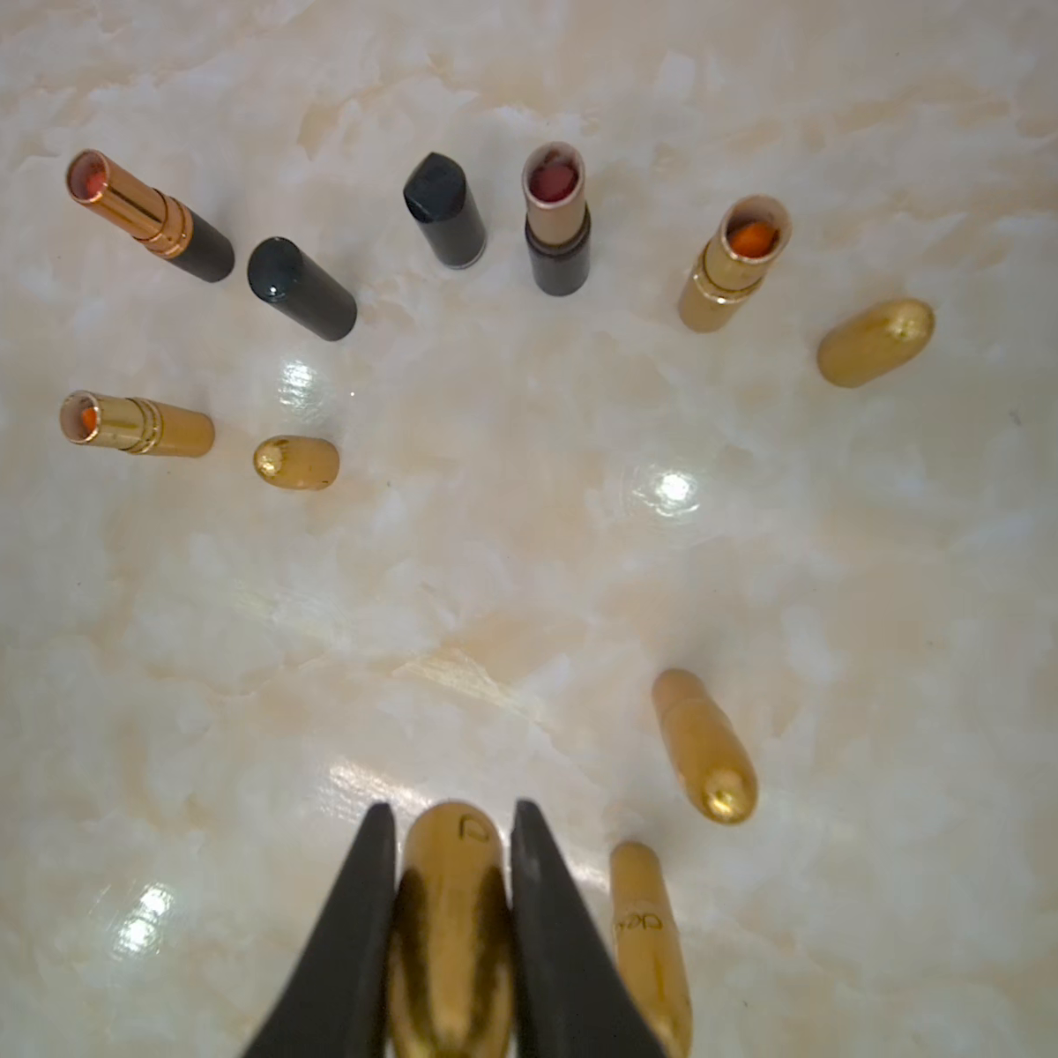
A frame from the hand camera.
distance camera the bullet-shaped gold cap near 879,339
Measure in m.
That's 0.166 meters.
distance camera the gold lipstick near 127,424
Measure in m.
That's 0.200 meters.
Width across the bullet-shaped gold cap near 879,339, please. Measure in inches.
It measures about 0.7 inches.
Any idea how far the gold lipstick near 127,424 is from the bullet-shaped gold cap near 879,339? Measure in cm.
My estimate is 23.3 centimeters.
